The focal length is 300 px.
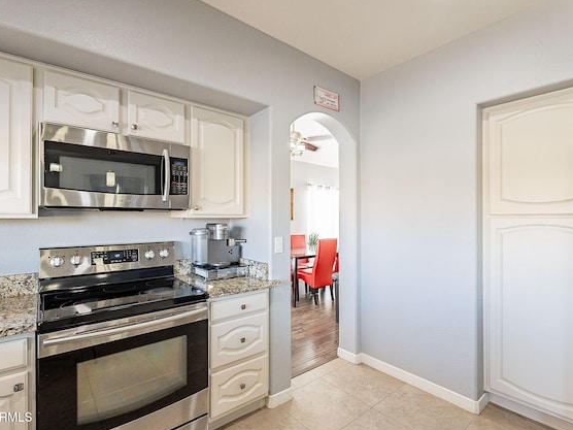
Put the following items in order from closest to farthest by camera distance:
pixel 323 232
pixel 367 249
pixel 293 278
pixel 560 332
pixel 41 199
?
1. pixel 41 199
2. pixel 560 332
3. pixel 367 249
4. pixel 293 278
5. pixel 323 232

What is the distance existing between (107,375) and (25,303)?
589 millimetres

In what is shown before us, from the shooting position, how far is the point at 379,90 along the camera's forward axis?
2.76 meters

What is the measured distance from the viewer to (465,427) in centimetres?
197

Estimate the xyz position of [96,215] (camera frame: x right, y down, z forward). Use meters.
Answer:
(-1.25, 0.00, 2.01)

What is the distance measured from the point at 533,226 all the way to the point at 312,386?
1978mm

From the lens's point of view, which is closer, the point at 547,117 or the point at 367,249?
the point at 547,117

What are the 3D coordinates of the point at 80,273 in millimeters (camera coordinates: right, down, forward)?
(-1270, 363, 1880)

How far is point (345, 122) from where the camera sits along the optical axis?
277 cm

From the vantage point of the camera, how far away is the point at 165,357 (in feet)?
5.52

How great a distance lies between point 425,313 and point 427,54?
2067 mm

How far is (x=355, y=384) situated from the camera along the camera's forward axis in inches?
97.9

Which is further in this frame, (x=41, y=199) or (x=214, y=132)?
(x=214, y=132)

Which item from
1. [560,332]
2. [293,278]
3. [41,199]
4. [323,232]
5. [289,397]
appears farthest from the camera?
[323,232]

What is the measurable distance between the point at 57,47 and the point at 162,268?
1.41m

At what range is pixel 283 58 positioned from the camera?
7.56ft

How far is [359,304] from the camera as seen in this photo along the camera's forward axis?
2.88 metres

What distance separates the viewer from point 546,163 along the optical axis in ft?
6.30

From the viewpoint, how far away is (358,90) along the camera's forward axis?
2.91 metres

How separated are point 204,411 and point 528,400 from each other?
6.88 feet

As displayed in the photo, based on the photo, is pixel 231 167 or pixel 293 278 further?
pixel 293 278

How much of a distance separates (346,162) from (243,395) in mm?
2129

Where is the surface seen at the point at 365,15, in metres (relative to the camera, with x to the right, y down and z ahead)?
(0.52, -1.31, 2.00)
